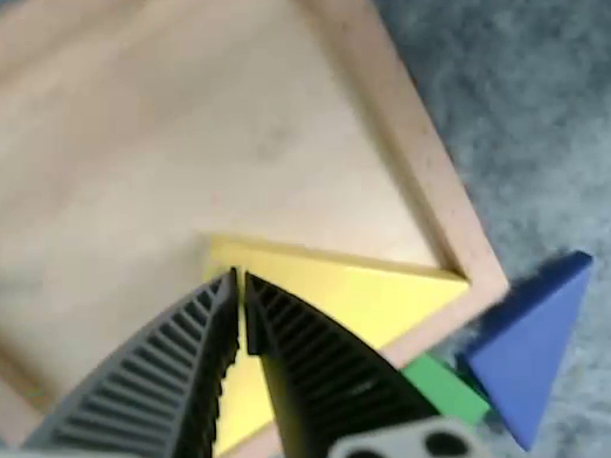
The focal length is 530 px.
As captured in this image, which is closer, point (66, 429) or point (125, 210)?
point (66, 429)

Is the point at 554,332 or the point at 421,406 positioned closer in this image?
the point at 421,406

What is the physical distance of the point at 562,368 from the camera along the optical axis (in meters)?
0.178

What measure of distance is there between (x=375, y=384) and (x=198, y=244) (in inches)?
2.23

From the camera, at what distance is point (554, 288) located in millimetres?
158

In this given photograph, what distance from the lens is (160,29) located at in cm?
10.7

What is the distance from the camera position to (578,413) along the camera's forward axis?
188 millimetres

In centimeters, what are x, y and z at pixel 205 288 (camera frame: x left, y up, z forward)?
(2.1, -1.3, 11.2)

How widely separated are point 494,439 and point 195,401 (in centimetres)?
13.1

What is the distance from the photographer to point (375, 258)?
14.0 centimetres

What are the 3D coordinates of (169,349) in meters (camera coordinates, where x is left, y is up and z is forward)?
(0.025, -0.022, 0.097)

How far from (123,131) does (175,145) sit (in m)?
0.011

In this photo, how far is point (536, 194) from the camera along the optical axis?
0.488 feet

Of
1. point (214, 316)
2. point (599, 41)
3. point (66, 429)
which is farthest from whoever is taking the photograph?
point (599, 41)

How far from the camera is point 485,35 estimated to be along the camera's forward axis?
12.7 cm

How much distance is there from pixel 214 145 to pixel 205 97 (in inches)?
0.43

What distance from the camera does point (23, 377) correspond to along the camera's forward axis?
0.412 ft

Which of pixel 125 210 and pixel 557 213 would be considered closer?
pixel 125 210

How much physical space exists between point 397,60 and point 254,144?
3.7 cm

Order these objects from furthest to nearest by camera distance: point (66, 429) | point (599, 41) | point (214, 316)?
1. point (599, 41)
2. point (214, 316)
3. point (66, 429)

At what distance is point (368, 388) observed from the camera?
0.295 ft

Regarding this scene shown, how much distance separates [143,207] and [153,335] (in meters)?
0.033

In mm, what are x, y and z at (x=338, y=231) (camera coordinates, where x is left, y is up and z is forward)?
(-8, -1, 134)
